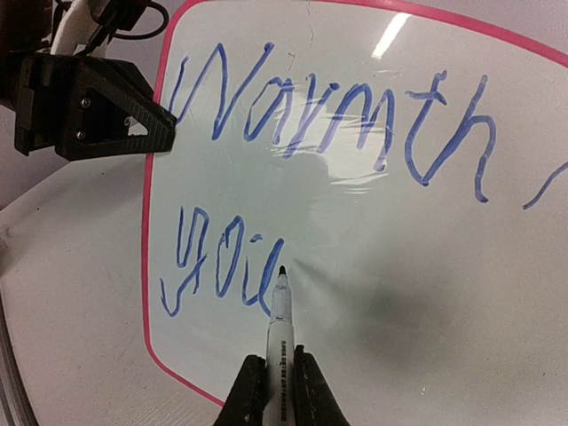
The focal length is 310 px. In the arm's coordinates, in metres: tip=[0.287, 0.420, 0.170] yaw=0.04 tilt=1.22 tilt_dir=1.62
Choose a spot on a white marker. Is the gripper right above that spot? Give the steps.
White marker: at (279, 412)
Where the gripper would land: (283, 366)
Error right in the picture ≈ -0.001 m
Error up in the picture ≈ -0.017 m
Picture right, in the arm's axes = (cos(yaw), sin(yaw)) = (cos(0.04), sin(0.04)) = (0.999, 0.040)
Picture up, in the arm's axes = (-sin(yaw), cos(yaw)) = (-0.040, 0.999)
Move = error right × picture right + error up × picture up = -0.001 × (0.999, 0.040) + (-0.017) × (-0.040, 0.999) = (0.000, -0.017) m
Target = tip + move = (0.287, 0.420) + (0.000, -0.017) = (0.287, 0.403) m
Distance to move = √(0.000² + (-0.017)²) = 0.017 m
Lined up (within 0.02 m)? 0.017 < 0.02, so yes
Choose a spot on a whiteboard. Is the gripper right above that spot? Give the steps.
Whiteboard: at (374, 148)
Where the gripper would land: (283, 366)
Error right in the picture ≈ 0.041 m
Error up in the picture ≈ 0.077 m
Picture right, in the arm's axes = (cos(yaw), sin(yaw)) = (cos(0.04), sin(0.04)) = (0.999, 0.040)
Picture up, in the arm's axes = (-sin(yaw), cos(yaw)) = (-0.040, 0.999)
Move = error right × picture right + error up × picture up = 0.041 × (0.999, 0.040) + 0.077 × (-0.040, 0.999) = (0.038, 0.079) m
Target = tip + move = (0.287, 0.420) + (0.038, 0.079) = (0.325, 0.499) m
Distance to move = √(0.038² + 0.079²) = 0.088 m
Lined up (within 0.02 m)? 0.088 ≥ 0.02, so no
